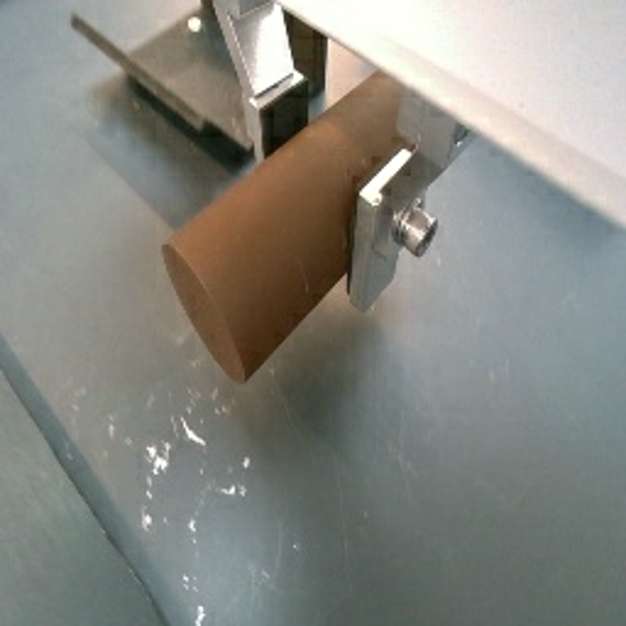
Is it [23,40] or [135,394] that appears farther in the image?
[23,40]

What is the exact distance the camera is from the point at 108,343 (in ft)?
0.585

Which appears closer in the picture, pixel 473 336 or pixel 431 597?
pixel 431 597

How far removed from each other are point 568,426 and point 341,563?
109 mm

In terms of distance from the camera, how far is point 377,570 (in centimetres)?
14.0

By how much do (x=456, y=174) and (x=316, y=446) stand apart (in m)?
0.153

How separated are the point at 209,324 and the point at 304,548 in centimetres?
7.7

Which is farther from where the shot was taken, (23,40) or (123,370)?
(23,40)

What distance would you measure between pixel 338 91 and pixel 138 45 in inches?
6.10

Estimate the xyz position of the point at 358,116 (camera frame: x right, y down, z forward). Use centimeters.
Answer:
(1.7, -4.9, 12.5)

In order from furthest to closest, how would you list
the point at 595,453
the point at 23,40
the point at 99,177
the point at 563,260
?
the point at 23,40, the point at 99,177, the point at 563,260, the point at 595,453

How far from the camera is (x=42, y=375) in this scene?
171 millimetres

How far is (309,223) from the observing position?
0.366 ft

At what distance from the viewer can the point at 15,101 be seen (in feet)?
0.835

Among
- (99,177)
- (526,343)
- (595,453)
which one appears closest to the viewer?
(595,453)

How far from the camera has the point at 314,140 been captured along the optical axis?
4.71 inches

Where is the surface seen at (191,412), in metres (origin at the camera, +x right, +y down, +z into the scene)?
(-0.049, 0.032, 0.165)

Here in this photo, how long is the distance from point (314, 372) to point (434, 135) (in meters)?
0.098

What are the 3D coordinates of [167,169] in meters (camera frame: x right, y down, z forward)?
(-0.083, -0.064, 0.228)

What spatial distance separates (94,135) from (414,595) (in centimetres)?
25.9

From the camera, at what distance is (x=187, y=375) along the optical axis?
0.565 feet

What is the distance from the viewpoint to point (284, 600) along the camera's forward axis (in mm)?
135

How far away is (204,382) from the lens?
0.560ft
